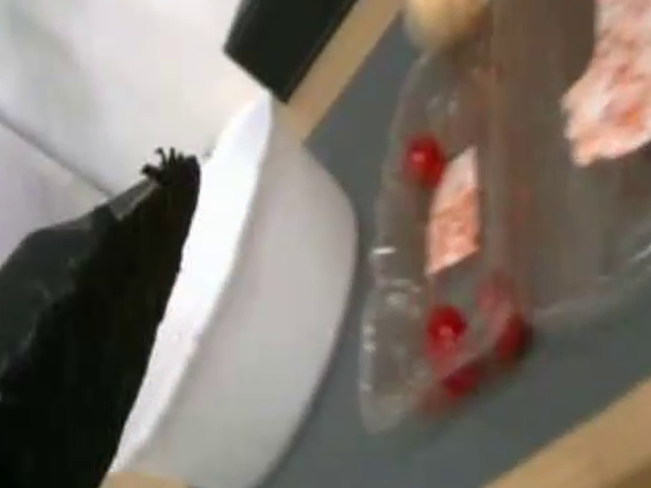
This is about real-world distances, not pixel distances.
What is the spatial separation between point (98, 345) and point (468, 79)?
356 millimetres

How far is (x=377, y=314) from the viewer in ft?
1.148

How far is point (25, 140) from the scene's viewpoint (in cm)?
114.3

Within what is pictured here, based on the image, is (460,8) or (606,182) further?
(460,8)

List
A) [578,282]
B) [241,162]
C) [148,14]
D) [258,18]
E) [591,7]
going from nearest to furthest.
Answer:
[578,282] → [591,7] → [241,162] → [258,18] → [148,14]

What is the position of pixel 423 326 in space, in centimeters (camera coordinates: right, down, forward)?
(5.0, 3.1, 33.3)

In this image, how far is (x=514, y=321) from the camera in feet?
0.922

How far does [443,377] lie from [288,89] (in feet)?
1.953

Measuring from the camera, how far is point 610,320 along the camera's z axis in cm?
25.1

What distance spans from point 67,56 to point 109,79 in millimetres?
63

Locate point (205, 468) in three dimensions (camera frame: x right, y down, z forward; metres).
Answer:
(-0.075, 0.109, 0.456)

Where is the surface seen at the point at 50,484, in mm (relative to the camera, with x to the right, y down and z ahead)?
(-32, 21, 86)

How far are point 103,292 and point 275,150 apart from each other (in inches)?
13.61

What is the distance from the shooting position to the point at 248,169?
0.580m

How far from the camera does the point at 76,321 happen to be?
0.091 meters

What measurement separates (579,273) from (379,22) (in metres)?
0.431

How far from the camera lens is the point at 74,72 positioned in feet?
3.501

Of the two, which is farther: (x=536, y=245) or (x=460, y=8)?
(x=460, y=8)

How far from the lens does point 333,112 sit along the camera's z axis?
0.668 metres

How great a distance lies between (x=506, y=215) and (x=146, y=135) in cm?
90.7

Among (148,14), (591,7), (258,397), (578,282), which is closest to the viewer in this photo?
(578,282)

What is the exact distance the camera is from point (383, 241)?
0.367m

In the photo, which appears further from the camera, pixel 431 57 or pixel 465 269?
pixel 431 57
